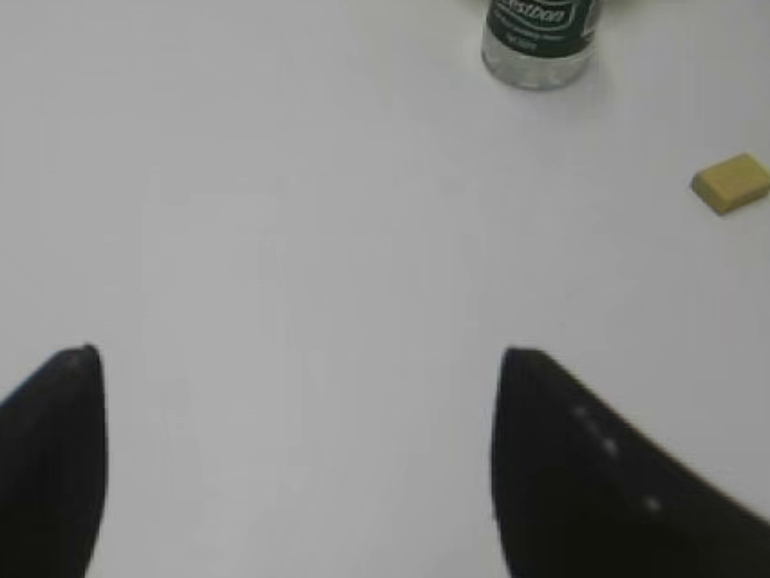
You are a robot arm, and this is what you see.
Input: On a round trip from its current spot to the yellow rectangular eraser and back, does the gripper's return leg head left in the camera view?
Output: yes
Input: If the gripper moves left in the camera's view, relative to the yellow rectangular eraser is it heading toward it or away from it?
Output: away from it
